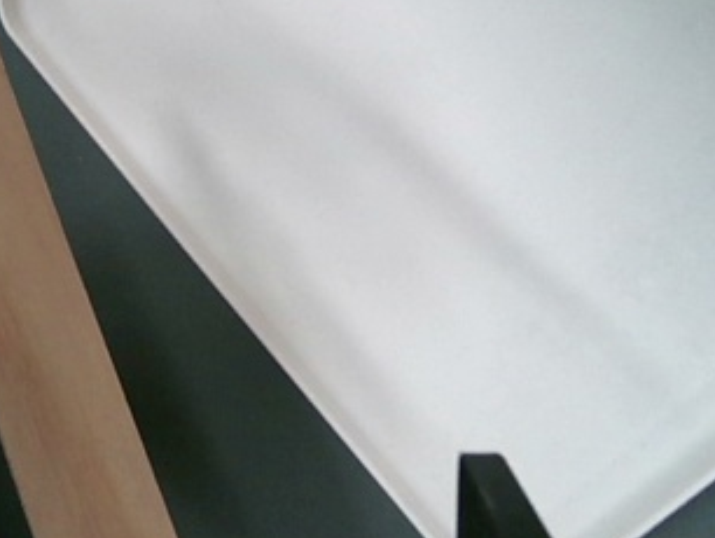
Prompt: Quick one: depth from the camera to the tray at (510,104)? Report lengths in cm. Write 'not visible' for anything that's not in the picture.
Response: Its depth is about 36.3 cm.

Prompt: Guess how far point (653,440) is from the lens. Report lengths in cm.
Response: Maybe 36.1 cm.

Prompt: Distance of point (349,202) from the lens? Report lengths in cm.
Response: 38.5 cm.

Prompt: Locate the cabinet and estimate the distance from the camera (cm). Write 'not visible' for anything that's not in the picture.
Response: not visible

